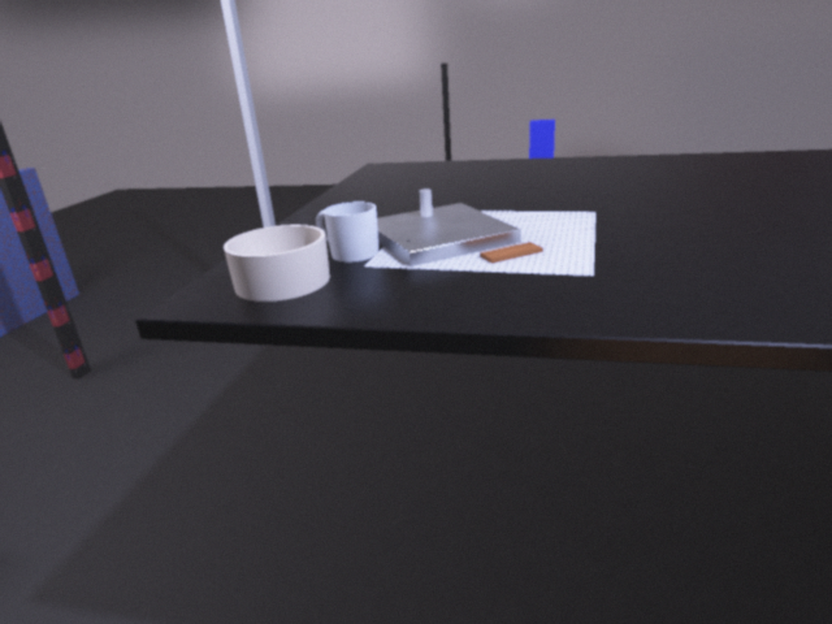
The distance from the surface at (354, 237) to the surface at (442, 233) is 142 mm.
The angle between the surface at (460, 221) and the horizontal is 0 degrees.
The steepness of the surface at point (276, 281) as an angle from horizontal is 88 degrees.
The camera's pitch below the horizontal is 25 degrees.
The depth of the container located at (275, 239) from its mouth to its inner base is 61 mm.
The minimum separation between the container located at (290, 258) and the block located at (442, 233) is 111 mm.
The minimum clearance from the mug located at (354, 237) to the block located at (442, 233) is 13 mm.
